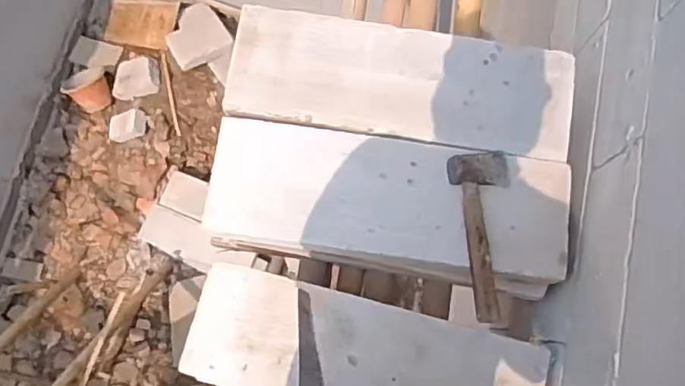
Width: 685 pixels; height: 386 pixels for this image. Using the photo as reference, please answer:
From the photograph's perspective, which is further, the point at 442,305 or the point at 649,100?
the point at 442,305

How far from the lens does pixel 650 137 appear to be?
0.82 m

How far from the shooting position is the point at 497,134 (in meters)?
1.01

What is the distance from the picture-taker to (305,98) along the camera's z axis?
3.344ft

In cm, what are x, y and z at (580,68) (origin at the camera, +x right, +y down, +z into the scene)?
(48.5, -25.3, 118.7)

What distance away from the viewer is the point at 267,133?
3.295ft

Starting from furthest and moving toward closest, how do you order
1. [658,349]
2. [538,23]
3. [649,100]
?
[538,23]
[649,100]
[658,349]

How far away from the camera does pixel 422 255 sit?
3.152ft

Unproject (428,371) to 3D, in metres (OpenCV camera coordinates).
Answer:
(0.147, 0.304, 0.991)

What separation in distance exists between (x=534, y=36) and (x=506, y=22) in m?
0.69

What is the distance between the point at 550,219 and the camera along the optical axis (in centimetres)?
97.4

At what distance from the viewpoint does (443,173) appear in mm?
985

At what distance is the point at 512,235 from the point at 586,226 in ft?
0.44

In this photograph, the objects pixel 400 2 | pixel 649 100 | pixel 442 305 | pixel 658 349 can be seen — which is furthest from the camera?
pixel 400 2

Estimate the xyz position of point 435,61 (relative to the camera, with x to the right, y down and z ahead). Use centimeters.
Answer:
(16.6, -23.3, 103.8)

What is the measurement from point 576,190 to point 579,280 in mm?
176

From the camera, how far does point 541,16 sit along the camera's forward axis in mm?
1801

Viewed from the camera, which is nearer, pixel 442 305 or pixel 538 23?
pixel 442 305

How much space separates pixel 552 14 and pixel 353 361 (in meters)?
1.19

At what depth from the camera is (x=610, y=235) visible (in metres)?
0.88

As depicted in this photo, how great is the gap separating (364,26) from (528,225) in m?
0.46

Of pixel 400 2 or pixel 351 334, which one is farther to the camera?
pixel 400 2

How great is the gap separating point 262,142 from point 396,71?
0.27 m
